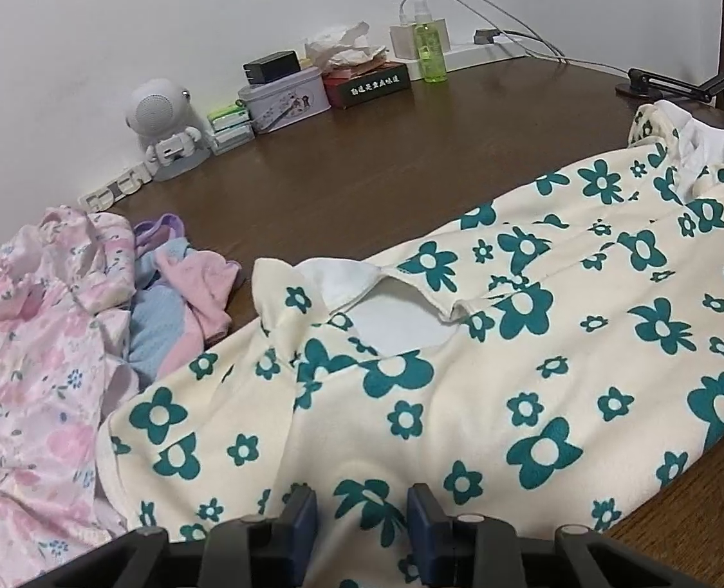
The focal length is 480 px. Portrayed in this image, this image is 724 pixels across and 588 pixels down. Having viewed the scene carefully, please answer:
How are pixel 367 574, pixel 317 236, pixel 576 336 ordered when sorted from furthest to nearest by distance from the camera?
1. pixel 317 236
2. pixel 576 336
3. pixel 367 574

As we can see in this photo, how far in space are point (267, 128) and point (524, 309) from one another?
0.457 metres

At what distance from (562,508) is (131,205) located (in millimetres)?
525

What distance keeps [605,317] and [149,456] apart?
0.194 m

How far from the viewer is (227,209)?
0.391 m

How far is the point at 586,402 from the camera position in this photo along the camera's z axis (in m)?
0.143

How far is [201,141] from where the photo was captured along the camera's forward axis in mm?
541

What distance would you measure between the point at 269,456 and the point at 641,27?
3.179 ft

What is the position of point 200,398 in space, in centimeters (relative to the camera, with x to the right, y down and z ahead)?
(-7.0, 4.4, 19.2)

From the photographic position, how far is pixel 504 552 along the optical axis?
74 millimetres

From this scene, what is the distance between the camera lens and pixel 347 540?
0.403ft

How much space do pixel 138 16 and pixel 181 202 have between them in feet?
0.858

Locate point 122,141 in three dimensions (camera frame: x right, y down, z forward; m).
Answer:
(-0.295, -0.202, 0.519)

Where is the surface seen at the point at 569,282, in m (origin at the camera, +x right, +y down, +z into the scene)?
(0.090, -0.008, 0.192)

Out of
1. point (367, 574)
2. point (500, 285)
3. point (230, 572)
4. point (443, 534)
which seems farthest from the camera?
point (500, 285)

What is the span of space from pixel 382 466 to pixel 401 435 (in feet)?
0.040

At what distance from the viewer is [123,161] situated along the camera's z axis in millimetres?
530

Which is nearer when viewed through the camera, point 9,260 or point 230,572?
point 230,572

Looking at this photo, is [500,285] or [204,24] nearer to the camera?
[500,285]

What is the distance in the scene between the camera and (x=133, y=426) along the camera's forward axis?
0.571ft

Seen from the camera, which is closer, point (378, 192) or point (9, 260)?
point (9, 260)

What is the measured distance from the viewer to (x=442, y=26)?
1.904ft

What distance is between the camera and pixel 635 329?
0.526 feet
